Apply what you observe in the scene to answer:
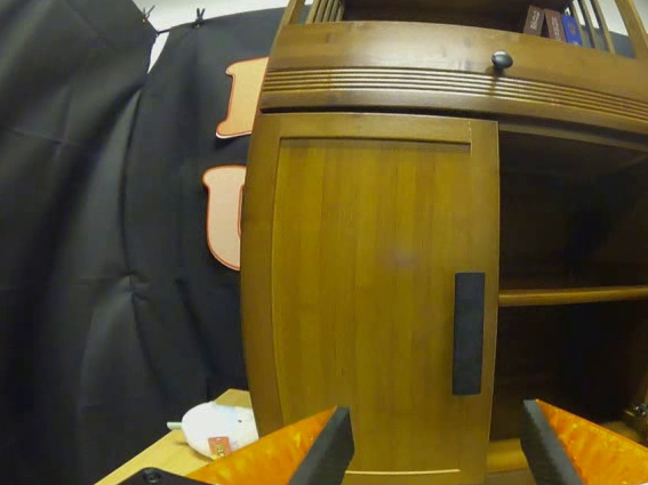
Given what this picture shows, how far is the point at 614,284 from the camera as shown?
474 mm

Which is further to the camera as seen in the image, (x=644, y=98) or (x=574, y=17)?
(x=574, y=17)

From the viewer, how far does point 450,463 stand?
351mm

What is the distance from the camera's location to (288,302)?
374 millimetres

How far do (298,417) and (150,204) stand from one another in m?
0.96

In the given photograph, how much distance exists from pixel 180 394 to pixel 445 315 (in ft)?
3.57

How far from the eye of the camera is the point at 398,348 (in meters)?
0.36

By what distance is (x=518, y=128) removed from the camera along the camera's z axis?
0.35m

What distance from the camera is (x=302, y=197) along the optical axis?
0.38 m

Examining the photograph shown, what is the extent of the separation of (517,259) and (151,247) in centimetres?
104.6

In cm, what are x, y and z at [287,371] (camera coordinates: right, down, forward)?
(-4.7, 15.6, 37.6)

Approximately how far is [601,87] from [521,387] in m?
0.70

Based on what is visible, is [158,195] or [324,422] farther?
[158,195]

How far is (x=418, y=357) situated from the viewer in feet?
1.16

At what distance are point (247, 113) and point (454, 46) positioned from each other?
815 millimetres

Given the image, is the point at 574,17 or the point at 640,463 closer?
the point at 640,463

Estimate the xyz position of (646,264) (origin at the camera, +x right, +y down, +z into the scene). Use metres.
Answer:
(0.468, 0.038, 0.384)

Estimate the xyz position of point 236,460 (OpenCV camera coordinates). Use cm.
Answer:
(-3.6, 8.0, 10.0)

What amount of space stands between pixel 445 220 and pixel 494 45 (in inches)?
10.51

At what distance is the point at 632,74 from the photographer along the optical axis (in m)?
0.31

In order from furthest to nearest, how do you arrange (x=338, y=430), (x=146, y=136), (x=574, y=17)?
(x=146, y=136)
(x=574, y=17)
(x=338, y=430)

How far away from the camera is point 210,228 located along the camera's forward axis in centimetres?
109.7

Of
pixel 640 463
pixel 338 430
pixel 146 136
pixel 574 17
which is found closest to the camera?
pixel 640 463
